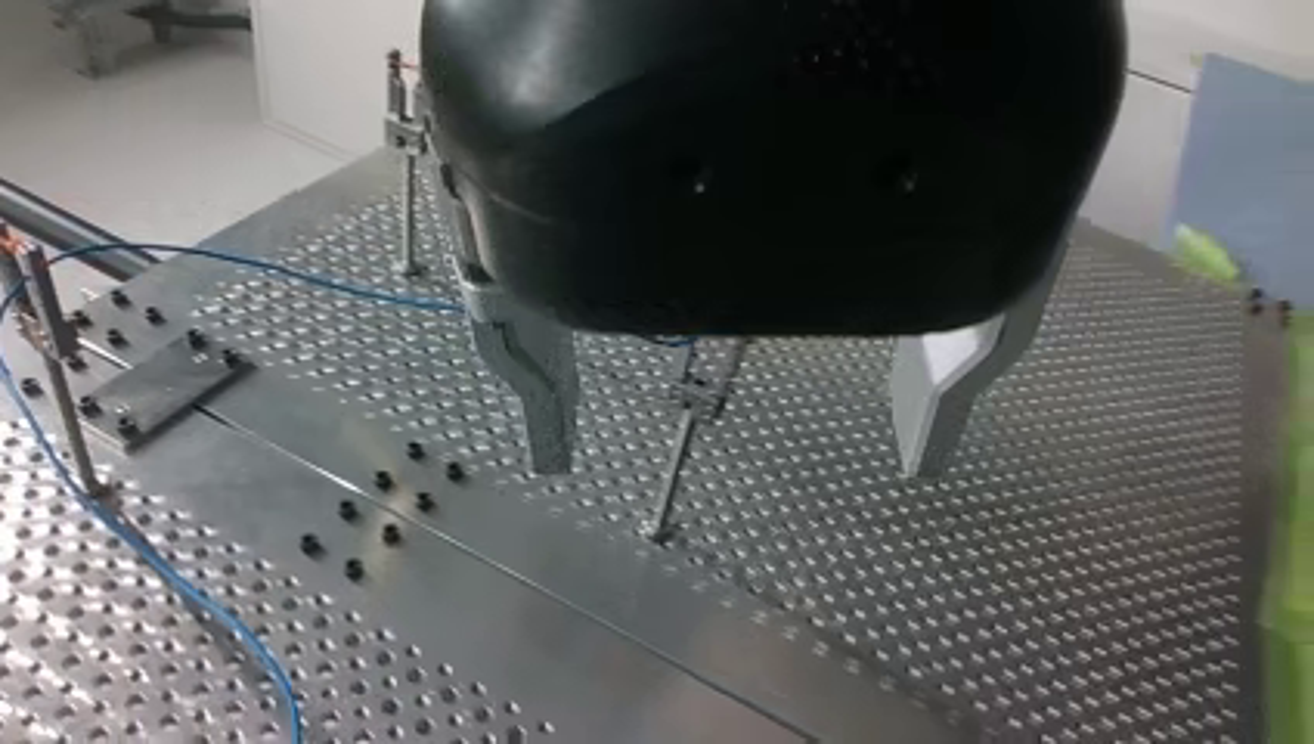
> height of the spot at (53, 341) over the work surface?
It's 0.118 metres up.
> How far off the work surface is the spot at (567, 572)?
Its height is 0.000 metres.
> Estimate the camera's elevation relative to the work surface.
The camera is at 0.444 metres.
